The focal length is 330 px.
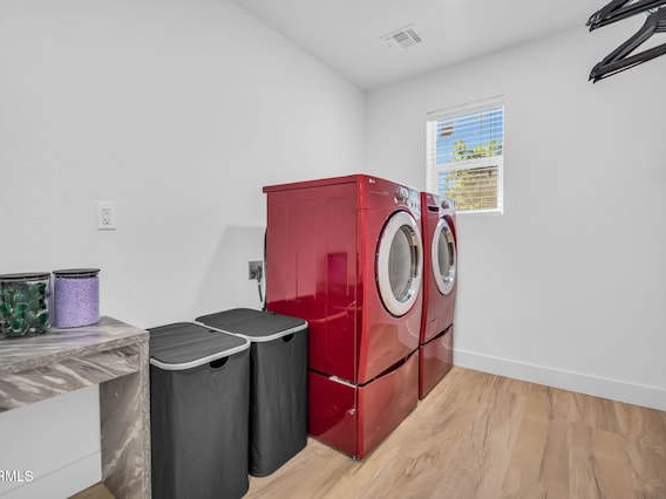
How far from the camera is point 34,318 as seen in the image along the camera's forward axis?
1113 mm

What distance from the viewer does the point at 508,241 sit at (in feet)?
8.53

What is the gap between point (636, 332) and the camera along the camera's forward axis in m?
2.21

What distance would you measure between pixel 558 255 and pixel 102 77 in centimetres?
291

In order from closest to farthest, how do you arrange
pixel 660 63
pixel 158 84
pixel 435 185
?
pixel 158 84 < pixel 660 63 < pixel 435 185

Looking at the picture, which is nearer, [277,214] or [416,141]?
[277,214]

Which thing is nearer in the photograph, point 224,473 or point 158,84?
point 224,473

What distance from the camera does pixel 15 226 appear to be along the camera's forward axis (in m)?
1.22

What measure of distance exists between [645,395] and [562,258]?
959 millimetres

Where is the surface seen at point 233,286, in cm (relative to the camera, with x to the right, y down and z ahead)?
(-61, 23, 204)

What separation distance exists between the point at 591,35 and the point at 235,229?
2694 millimetres

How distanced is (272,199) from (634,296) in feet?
7.79

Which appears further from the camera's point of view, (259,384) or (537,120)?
(537,120)

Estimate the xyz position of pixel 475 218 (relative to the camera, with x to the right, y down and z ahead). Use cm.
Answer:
(114, -25, 273)

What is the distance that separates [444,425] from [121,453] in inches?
63.9

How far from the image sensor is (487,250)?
269 centimetres

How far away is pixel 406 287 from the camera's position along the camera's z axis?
1.96m

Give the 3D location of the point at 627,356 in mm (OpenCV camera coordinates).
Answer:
(1909, 696, 2230)

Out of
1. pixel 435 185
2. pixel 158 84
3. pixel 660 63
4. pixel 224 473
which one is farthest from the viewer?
pixel 435 185

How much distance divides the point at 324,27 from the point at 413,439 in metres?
2.65

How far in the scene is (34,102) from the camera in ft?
4.14

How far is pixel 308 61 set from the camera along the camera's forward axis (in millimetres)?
2634

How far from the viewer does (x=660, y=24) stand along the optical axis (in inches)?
42.5
